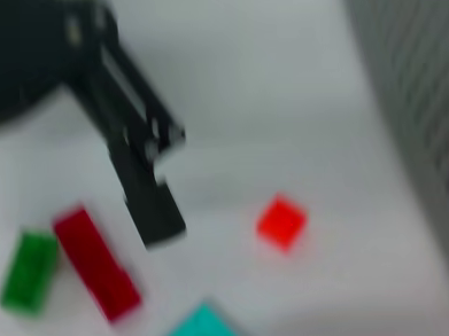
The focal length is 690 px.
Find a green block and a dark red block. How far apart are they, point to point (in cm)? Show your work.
Green block: at (29, 270), depth ≈ 28.4 cm
Dark red block: at (95, 263), depth ≈ 28.8 cm
Difference in the image plane ≈ 2.7 cm
Depth difference = 28.8 - 28.4 = 0.4 cm
Straight-line distance = sqrt(difference in the image plane^2 + depth difference^2) = sqrt(2.7^2 + 0.4^2) = 2.7 cm
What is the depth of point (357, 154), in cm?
32.0
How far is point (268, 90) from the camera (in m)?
0.341
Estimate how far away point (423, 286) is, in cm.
28.6
